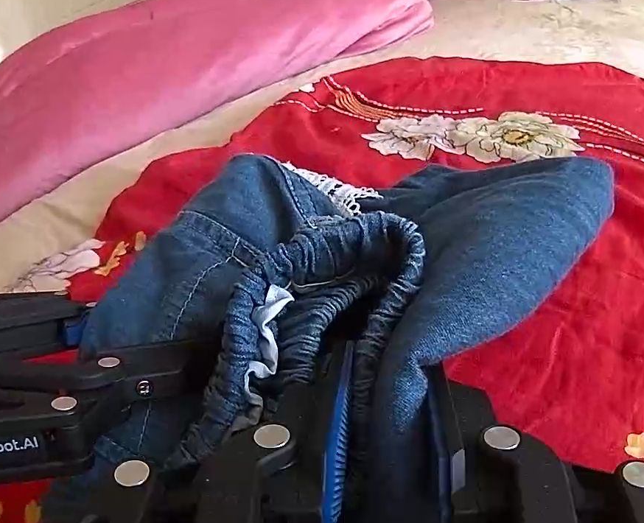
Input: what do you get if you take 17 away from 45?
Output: 45 minus 17 is 28.
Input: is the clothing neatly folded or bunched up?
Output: bunched up
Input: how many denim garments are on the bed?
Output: there's just one denim garment.
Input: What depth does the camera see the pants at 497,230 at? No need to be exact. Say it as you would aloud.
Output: twelve centimetres
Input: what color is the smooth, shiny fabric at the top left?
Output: pink
